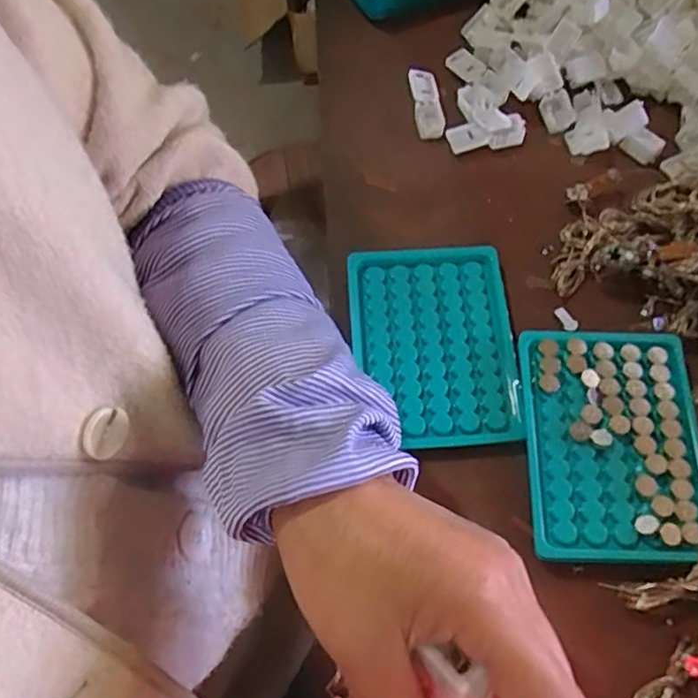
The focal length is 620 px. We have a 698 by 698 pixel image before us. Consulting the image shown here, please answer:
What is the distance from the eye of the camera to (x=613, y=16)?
472mm

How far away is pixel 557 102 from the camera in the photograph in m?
0.47

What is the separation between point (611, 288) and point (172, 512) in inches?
11.81

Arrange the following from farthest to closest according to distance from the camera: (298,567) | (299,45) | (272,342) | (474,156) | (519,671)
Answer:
(299,45) > (474,156) > (272,342) > (298,567) > (519,671)

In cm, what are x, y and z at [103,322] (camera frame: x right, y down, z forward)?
(-9.5, -0.9, 24.7)

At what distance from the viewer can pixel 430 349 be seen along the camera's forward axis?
14.80 inches

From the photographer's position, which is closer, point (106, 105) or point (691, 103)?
point (106, 105)

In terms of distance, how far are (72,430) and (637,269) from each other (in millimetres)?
336

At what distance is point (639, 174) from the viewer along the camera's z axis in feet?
1.46

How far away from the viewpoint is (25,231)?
0.22m

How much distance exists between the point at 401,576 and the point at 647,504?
0.18 metres

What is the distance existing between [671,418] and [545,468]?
0.256 ft

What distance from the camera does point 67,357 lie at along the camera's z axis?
242mm

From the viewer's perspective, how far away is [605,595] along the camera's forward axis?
0.976 ft

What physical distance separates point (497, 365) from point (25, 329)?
9.75 inches

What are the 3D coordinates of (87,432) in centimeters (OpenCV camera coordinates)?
(-10.4, 3.4, 25.1)

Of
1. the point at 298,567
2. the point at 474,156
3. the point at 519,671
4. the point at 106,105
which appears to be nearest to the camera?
the point at 519,671

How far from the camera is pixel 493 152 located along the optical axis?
0.47 meters

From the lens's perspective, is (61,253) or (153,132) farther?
(153,132)

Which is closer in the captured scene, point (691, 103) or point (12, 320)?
point (12, 320)

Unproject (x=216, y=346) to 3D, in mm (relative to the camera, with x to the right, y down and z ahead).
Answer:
(-57, 0, 272)

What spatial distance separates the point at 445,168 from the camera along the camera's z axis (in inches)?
18.23

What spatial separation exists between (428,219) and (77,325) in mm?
269
